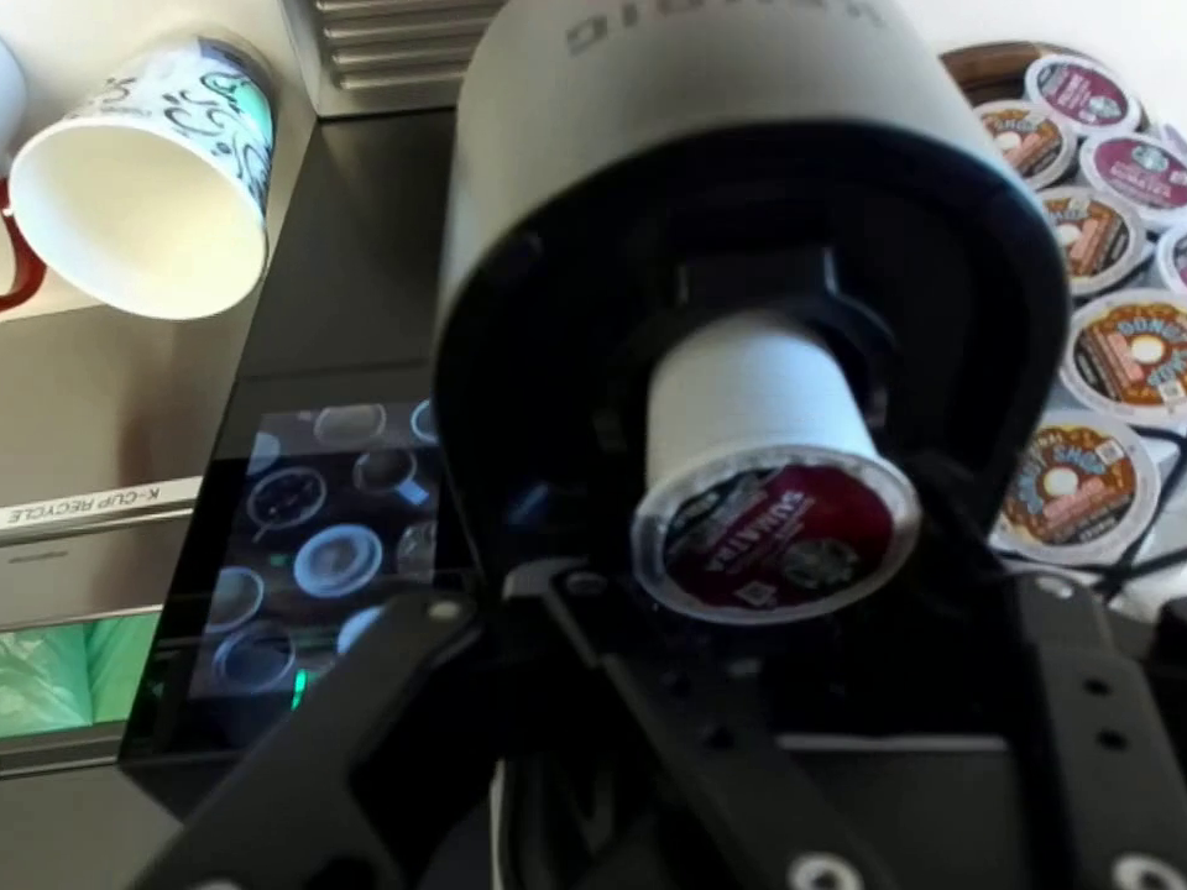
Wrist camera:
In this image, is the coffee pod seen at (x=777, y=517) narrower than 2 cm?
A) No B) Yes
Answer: A)
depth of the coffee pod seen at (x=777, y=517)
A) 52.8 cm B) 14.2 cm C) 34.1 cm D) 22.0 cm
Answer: B)
